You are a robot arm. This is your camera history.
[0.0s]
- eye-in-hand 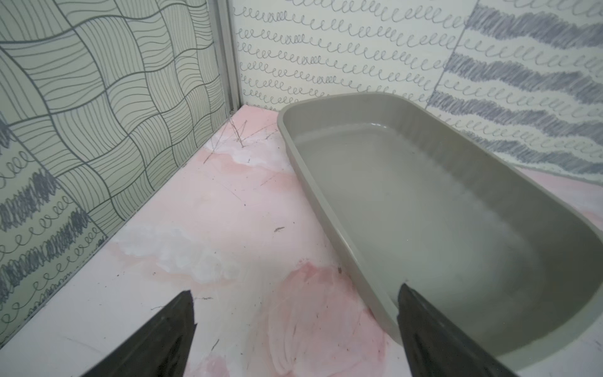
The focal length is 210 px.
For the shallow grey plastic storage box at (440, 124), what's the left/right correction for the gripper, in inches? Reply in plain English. I need to move sideways to line up with the shallow grey plastic storage box at (440, 124), and the move is 8.9 inches to the right.
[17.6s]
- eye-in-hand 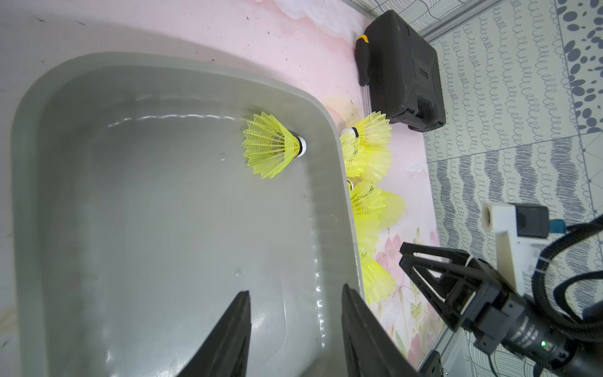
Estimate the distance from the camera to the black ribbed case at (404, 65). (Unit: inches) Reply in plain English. The camera is separated from the black ribbed case at (404, 65) by 15.7 inches.
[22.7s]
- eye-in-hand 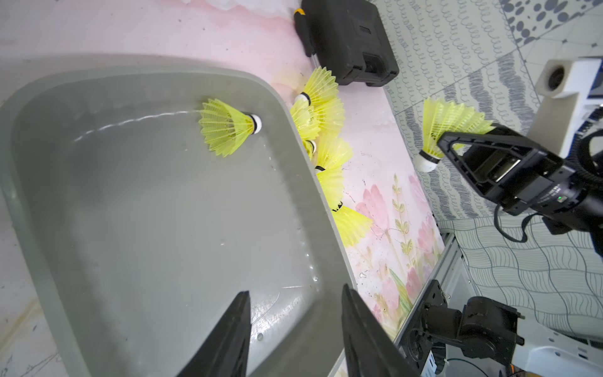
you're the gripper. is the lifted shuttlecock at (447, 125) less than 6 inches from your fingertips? no
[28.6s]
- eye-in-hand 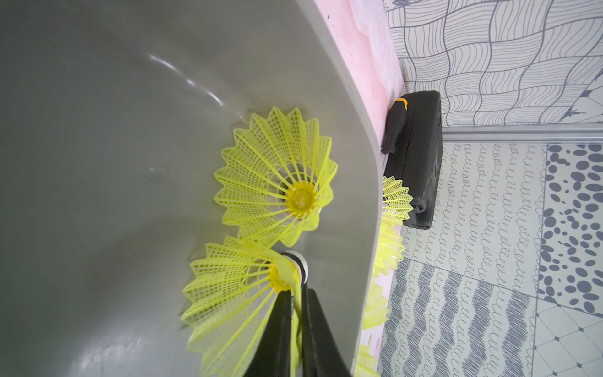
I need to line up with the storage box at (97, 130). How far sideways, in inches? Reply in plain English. Measured left/right from the fingertips, the storage box at (97, 130) sits 2.7 inches to the left.
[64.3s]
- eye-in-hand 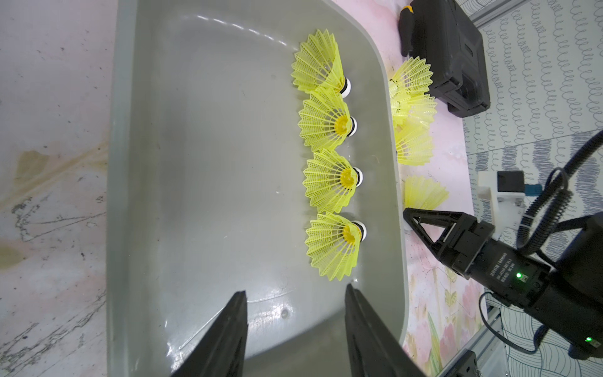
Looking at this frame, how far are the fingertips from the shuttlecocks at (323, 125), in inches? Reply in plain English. From the end effector fingertips to the shuttlecocks at (323, 125) it is 8.2 inches.
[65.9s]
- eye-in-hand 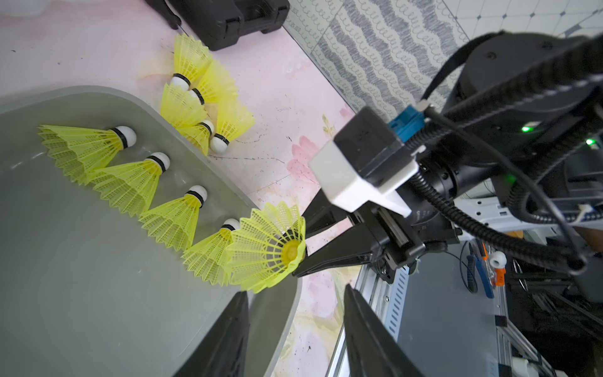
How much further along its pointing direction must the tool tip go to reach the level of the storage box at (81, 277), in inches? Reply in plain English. The gripper's remaining advance to be level with the storage box at (81, 277) is 3.7 inches.
